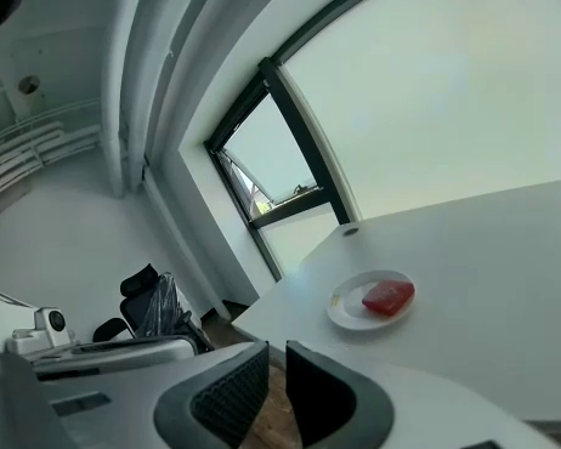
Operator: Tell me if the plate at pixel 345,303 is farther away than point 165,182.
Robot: No
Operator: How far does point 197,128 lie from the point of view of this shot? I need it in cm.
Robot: 128 cm
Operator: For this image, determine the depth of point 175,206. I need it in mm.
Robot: 1960 mm
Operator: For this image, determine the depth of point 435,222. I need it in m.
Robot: 0.40 m
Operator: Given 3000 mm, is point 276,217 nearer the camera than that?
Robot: Yes
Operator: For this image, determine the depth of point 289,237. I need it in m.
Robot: 1.52 m
